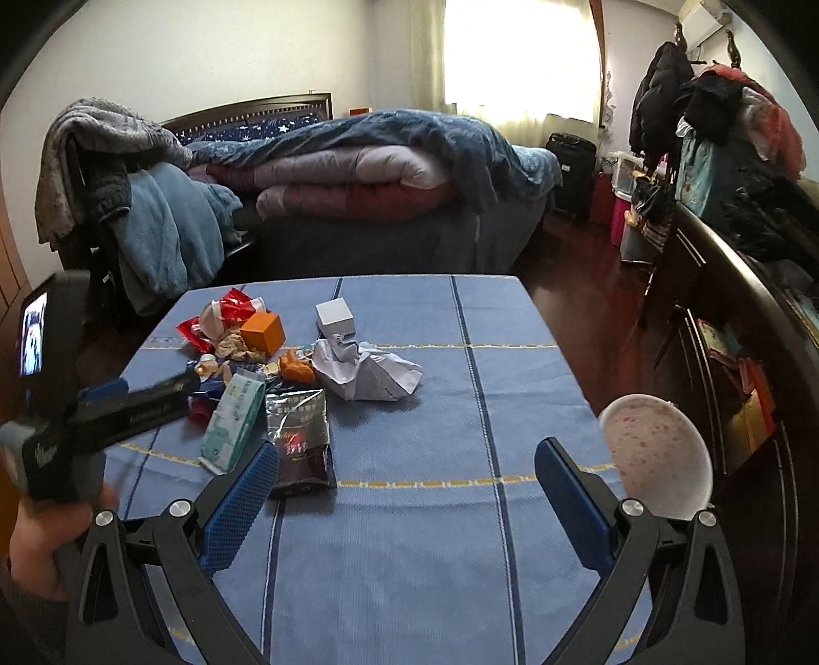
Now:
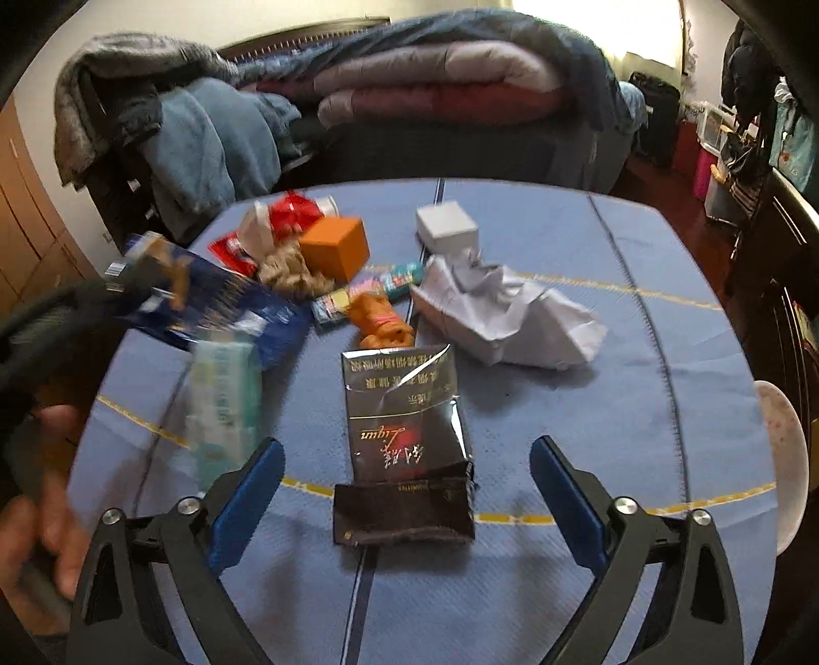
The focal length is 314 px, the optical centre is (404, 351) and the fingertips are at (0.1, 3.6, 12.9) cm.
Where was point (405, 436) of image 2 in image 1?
[297, 438]
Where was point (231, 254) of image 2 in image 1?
[194, 335]
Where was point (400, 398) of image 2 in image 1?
[295, 418]
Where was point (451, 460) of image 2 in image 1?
[317, 444]
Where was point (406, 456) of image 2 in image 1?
[298, 448]
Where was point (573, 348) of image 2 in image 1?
[399, 387]
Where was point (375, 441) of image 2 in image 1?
[281, 441]
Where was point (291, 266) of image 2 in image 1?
[237, 345]
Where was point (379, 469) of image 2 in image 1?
[283, 454]
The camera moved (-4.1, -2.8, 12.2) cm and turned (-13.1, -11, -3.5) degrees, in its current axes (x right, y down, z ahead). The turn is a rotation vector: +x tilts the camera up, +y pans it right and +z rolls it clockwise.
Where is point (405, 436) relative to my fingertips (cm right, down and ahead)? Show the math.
In image 1: (297, 438)
Lens distortion: too large to triangulate
Depth by eye: about 12.3 cm
Right of the camera = (x - centre x) * depth / focal length = (405 - 404) * 12.3 / 314 = 0.0 cm
Down from the camera = (y - centre y) * depth / focal length = (436 - 351) * 12.3 / 314 = 3.3 cm
Offset = (right, down, depth) - fingertips = (0.0, 3.3, 12.3) - (0.1, 3.6, 12.9) = (-0.1, -0.3, -0.6) cm
Between the fingers? yes
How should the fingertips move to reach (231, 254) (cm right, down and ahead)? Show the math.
In image 1: (194, 335)
Lens distortion: too large to triangulate
Depth by eye: about 23.5 cm
Right of the camera: about -15.2 cm
Down from the camera: about -8.4 cm
Offset = (right, down, depth) - fingertips = (-15.2, -8.4, 23.5) - (0.1, 3.6, 12.9) = (-15.3, -12.0, 10.6) cm
Between the fingers? no
